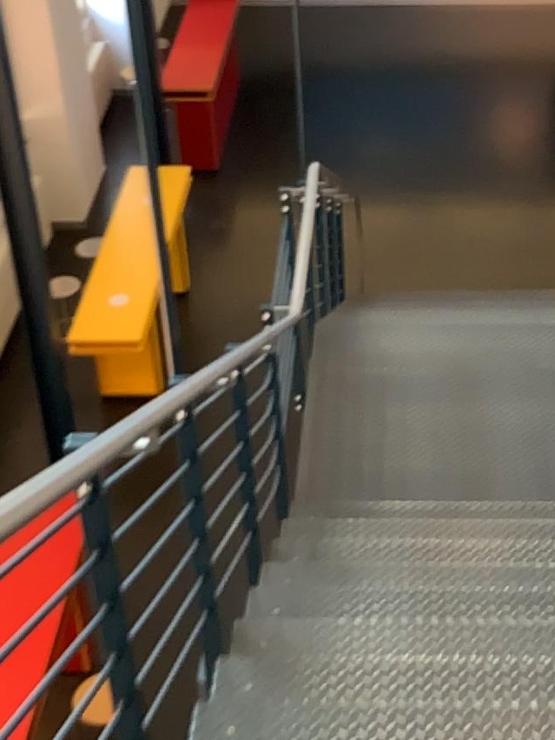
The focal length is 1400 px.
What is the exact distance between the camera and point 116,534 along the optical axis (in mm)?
2870

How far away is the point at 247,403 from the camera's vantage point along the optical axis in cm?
462

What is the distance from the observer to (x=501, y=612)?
13.4 feet

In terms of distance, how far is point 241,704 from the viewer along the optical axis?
3393 millimetres

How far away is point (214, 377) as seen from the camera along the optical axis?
406 centimetres

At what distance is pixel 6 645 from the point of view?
203cm
